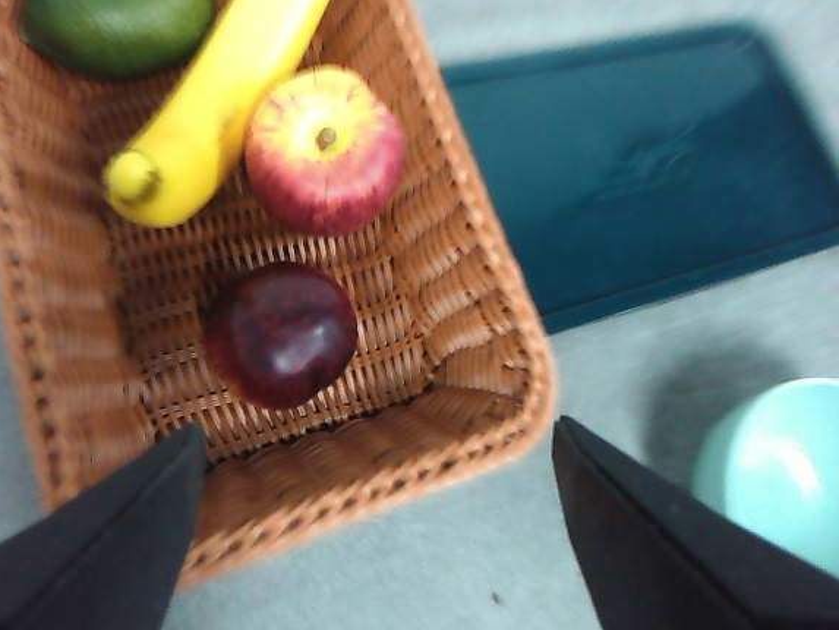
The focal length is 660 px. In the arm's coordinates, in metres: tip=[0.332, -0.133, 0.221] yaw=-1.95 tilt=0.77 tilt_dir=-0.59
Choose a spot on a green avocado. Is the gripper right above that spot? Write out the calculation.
Green avocado: at (119, 6)
Where the gripper would land: (315, 496)
Gap right in the image ≈ -0.093 m
Gap up in the image ≈ 0.201 m
Image right, in the arm's axes = (cos(yaw), sin(yaw)) = (cos(-1.95), sin(-1.95)) = (-0.370, -0.929)
Image up, in the arm's axes = (-sin(yaw), cos(yaw)) = (0.929, -0.370)
Move = gap right × image right + gap up × image up = -0.093 × (-0.370, -0.929) + 0.201 × (0.929, -0.370) = (0.221, 0.012) m
Target = tip + move = (0.332, -0.133) + (0.221, 0.012) = (0.553, -0.121) m
Distance to move = √(0.221² + 0.012²) = 0.221 m
Lined up (within 0.02 m)? 0.221 ≥ 0.02, so no
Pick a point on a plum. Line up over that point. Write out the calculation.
Plum: at (278, 334)
Where the gripper would land: (315, 496)
Gap right in the image ≈ -0.017 m
Gap up in the image ≈ 0.057 m
Image right, in the arm's axes = (cos(yaw), sin(yaw)) = (cos(-1.95), sin(-1.95)) = (-0.370, -0.929)
Image up, in the arm's axes = (-sin(yaw), cos(yaw)) = (0.929, -0.370)
Move = gap right × image right + gap up × image up = -0.017 × (-0.370, -0.929) + 0.057 × (0.929, -0.370) = (0.059, -0.005) m
Target = tip + move = (0.332, -0.133) + (0.059, -0.005) = (0.391, -0.138) m
Distance to move = √(0.059² + (-0.005)²) = 0.059 m
Lined up already (within 0.02 m)? 0.059 ≥ 0.02, so no
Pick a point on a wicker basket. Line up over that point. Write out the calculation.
Wicker basket: at (488, 295)
Where the gripper would land: (315, 496)
Gap right in the image ≈ 0.072 m
Gap up in the image ≈ 0.084 m
Image right, in the arm's axes = (cos(yaw), sin(yaw)) = (cos(-1.95), sin(-1.95)) = (-0.370, -0.929)
Image up, in the arm's axes = (-sin(yaw), cos(yaw)) = (0.929, -0.370)
Move = gap right × image right + gap up × image up = 0.072 × (-0.370, -0.929) + 0.084 × (0.929, -0.370) = (0.051, -0.098) m
Target = tip + move = (0.332, -0.133) + (0.051, -0.098) = (0.383, -0.231) m
Distance to move = √(0.051² + (-0.098)²) = 0.110 m
Lined up already (within 0.02 m)? 0.110 ≥ 0.02, so no
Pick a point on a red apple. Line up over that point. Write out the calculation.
Red apple: at (324, 150)
Where the gripper would land: (315, 496)
Gap right in the image ≈ -0.003 m
Gap up in the image ≈ 0.134 m
Image right, in the arm's axes = (cos(yaw), sin(yaw)) = (cos(-1.95), sin(-1.95)) = (-0.370, -0.929)
Image up, in the arm's axes = (-sin(yaw), cos(yaw)) = (0.929, -0.370)
Move = gap right × image right + gap up × image up = -0.003 × (-0.370, -0.929) + 0.134 × (0.929, -0.370) = (0.126, -0.047) m
Target = tip + move = (0.332, -0.133) + (0.126, -0.047) = (0.458, -0.180) m
Distance to move = √(0.126² + (-0.047)²) = 0.134 m
Lined up already (within 0.02 m)? 0.134 ≥ 0.02, so no
